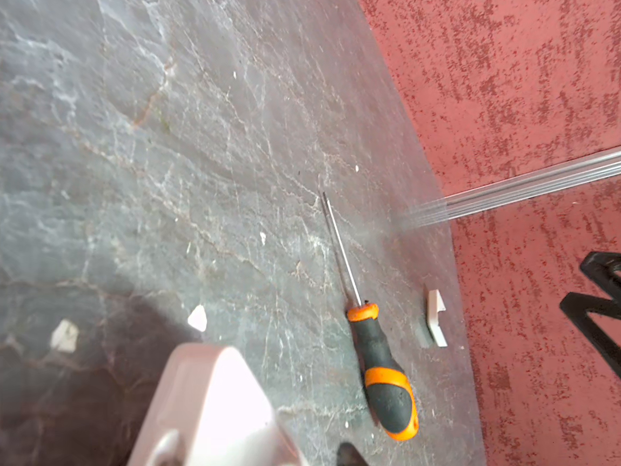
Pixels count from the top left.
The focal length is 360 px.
[request] Depth reading at the spot at pixel x=100, y=81? Answer in a sentence.
[reply] It's 111 mm away.
[request] Estimate the distance from the camera to the spot at pixel x=585, y=306. Tell me briefly.
[reply] Looks like 301 mm.
[request] Estimate how far from the lens the spot at pixel x=486, y=332 is. Tell me briefly.
[reply] Close to 720 mm.
